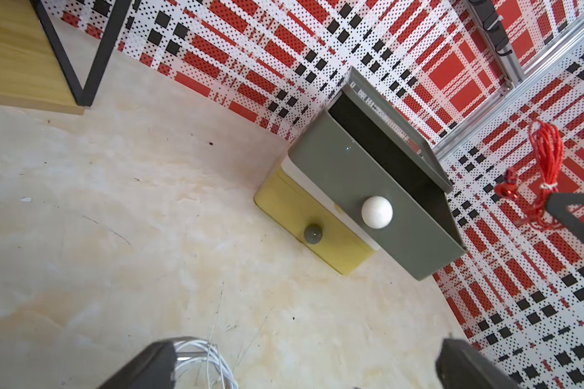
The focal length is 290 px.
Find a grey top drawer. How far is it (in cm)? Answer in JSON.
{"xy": [337, 165], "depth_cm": 27.2}
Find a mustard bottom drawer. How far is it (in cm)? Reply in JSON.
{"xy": [283, 200], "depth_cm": 43.1}
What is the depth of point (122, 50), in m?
0.495
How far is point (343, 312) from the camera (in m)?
0.426
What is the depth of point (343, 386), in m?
0.343
